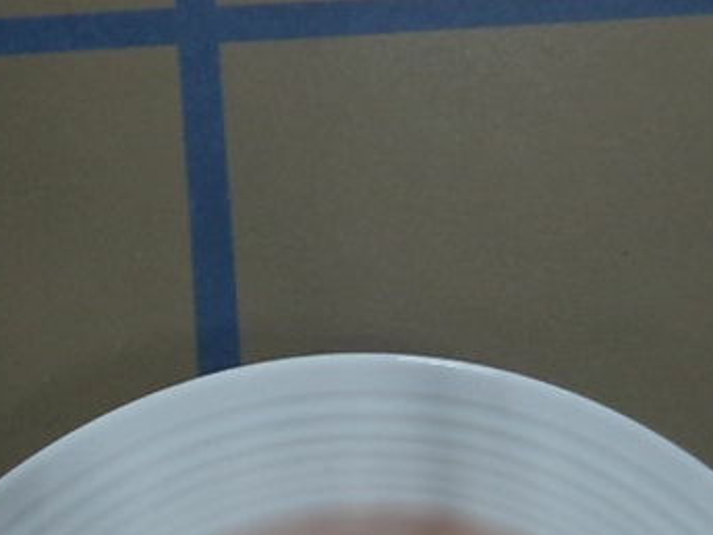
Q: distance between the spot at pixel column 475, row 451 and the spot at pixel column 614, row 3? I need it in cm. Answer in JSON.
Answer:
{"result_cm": 13.0}
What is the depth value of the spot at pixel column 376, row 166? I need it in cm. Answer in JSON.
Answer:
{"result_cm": 23.8}
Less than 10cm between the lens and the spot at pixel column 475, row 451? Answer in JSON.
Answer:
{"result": false}
